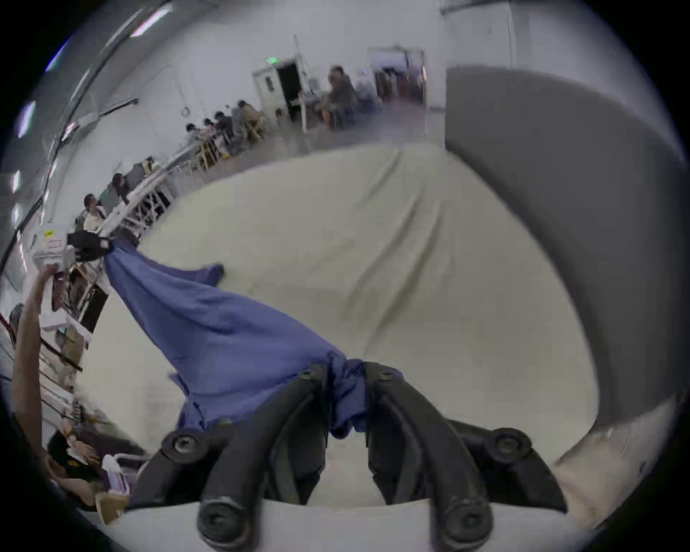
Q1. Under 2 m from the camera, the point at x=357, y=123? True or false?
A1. False

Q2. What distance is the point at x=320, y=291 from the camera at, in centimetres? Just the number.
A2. 45.9

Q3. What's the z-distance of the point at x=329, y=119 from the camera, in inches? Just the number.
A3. 123.2

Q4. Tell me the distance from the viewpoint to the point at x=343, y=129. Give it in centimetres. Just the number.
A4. 352.5

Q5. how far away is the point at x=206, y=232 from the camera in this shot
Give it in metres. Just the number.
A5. 0.714

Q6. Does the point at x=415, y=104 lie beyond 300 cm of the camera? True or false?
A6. True

